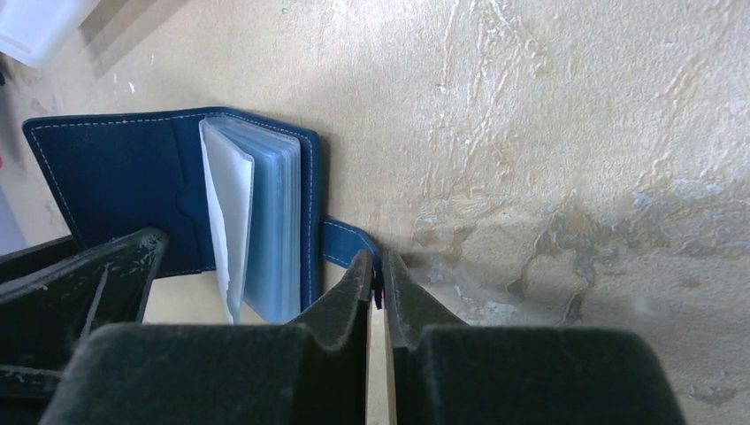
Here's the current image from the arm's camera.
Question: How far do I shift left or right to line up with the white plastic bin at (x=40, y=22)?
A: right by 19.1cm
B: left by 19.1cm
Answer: B

